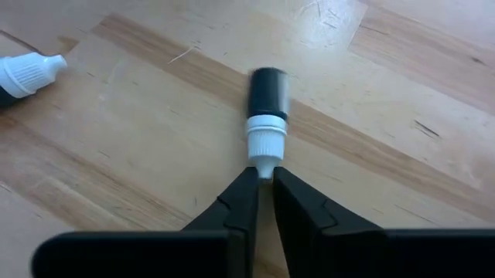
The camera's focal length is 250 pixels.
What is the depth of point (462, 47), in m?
0.14
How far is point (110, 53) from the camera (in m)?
0.13
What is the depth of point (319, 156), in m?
0.12
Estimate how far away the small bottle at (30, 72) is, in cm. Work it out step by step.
Real span ≈ 1.7 cm
Edges: (28, 53), (34, 93)
Span in pixels = √((34 − 28)² + (93 − 53)²) = 40 px
Depth = focal length × real span ÷ span in pixels = 250 × 1.7 ÷ 40 = 10.6 cm
